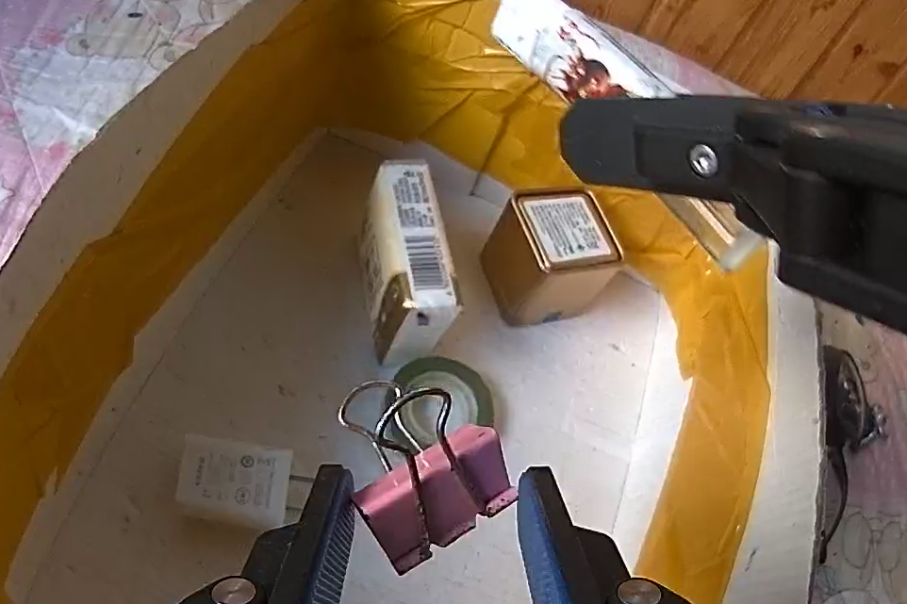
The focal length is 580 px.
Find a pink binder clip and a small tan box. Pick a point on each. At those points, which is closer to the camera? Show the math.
Pink binder clip: at (426, 505), depth ≈ 12.2 cm
Small tan box: at (552, 254), depth ≈ 24.7 cm
Compare the depths: 12.2 < 24.7
Answer: pink binder clip
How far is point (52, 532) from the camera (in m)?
0.182
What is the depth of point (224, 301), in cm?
25.3
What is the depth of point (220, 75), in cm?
18.4
